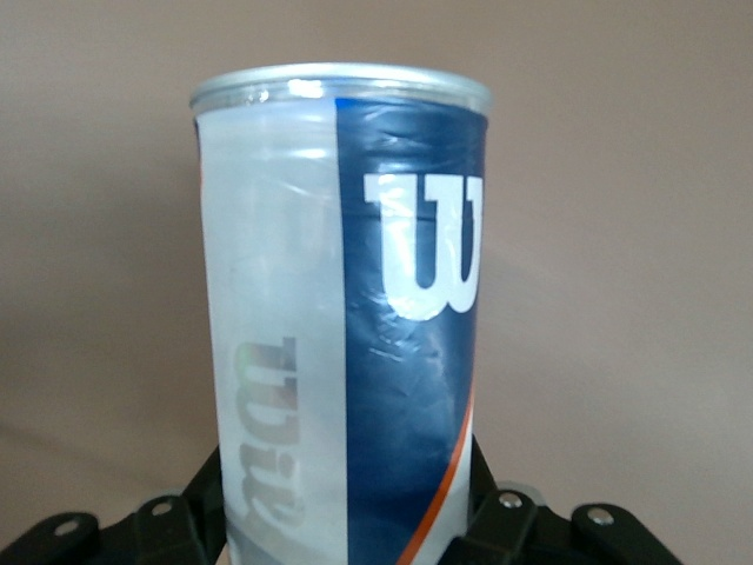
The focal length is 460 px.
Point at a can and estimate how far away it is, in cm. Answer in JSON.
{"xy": [344, 167], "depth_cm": 8.6}
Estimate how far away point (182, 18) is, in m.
0.247
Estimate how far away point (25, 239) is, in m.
0.245
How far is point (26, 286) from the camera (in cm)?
24.8
